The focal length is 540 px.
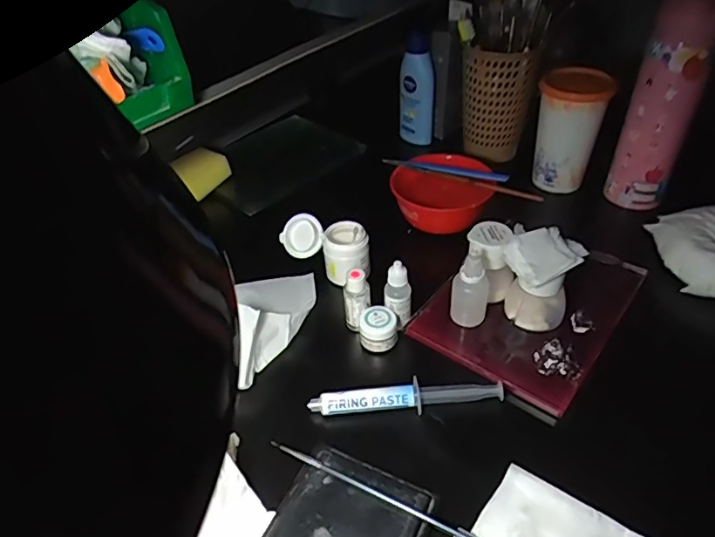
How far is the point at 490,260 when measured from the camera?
0.468 metres

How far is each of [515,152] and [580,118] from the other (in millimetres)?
116

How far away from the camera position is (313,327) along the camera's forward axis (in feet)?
1.701

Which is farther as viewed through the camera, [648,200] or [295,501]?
[648,200]

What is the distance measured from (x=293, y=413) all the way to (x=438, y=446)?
118 mm

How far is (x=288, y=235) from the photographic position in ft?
1.775

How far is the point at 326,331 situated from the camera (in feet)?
1.713

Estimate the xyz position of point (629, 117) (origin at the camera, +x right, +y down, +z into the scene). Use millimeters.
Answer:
(286, -159, 569)

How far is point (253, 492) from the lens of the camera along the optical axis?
36.8cm

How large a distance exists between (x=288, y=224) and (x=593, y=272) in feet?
0.993

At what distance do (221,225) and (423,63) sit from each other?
1.040ft

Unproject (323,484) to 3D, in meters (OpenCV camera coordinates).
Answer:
(-0.024, 0.148, 0.371)

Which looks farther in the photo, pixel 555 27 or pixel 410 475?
pixel 555 27

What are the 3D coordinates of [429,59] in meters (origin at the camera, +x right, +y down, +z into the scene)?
(0.089, -0.259, 0.672)

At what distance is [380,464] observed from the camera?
15.35 inches

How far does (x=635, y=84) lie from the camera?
21.86 inches

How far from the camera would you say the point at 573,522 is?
0.347 m

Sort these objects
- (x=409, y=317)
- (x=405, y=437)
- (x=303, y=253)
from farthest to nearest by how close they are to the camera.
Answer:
(x=303, y=253)
(x=409, y=317)
(x=405, y=437)

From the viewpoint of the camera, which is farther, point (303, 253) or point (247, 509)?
point (303, 253)

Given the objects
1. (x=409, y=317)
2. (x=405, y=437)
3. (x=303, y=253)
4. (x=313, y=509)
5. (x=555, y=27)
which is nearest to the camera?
(x=313, y=509)

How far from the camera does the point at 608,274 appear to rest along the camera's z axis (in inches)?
20.65

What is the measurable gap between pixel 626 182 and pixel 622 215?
0.036 m

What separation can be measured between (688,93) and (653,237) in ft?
0.461
